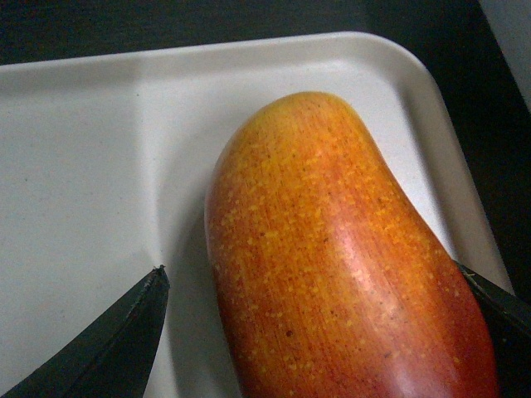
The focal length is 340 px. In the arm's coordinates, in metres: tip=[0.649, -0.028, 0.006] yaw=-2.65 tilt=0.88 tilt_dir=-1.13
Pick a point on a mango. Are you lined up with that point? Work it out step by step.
Mango: pixel (332, 265)
Where the gripper would land if lowered vertically: (304, 280)
Error right in the picture: about 0.000 m
Error up in the picture: about -0.001 m
Picture right, in the arm's axes = (cos(yaw), sin(yaw)) = (cos(-2.65), sin(-2.65)) = (-0.882, -0.472)
Picture up, in the arm's axes = (-sin(yaw), cos(yaw)) = (0.472, -0.882)
Move = error right * picture right + error up * picture up = 0.000 * (-0.882, -0.472) + (-0.001) * (0.472, -0.882) = (0.000, 0.001) m
Goal = tip + move = (0.649, -0.028) + (0.000, 0.001) = (0.649, -0.027) m
Distance to move = sqrt(0.000^2 + 0.001^2) = 0.001 m
Lined up (within 0.02 m)? 0.001 < 0.02, so yes
